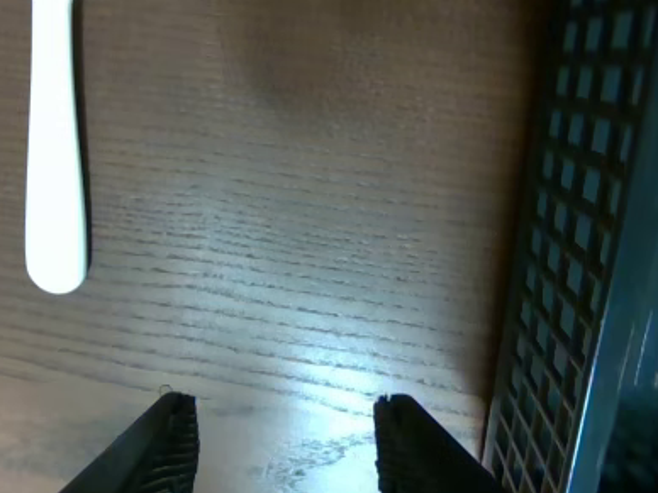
> A gripper heading camera-right to come level with the long handle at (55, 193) halts here. Which error is this, overshot or stopped short?
Overshot.
> Measuring the gap starting at the gripper and ending at the long handle, which direction would the ruler point, from the camera's view, right or left?
Left.
